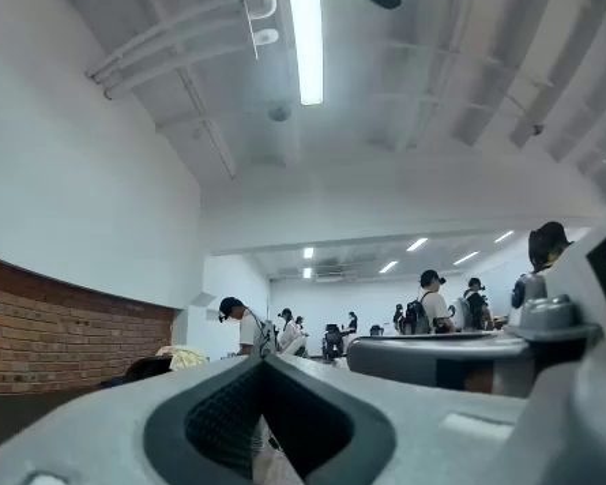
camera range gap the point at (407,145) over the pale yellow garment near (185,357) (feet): 7.0
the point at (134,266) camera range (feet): 4.1
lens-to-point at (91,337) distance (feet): 2.8
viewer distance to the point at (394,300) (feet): 17.9
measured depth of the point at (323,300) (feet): 18.0
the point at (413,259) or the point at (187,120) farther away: point at (413,259)
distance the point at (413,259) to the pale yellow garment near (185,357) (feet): 19.6
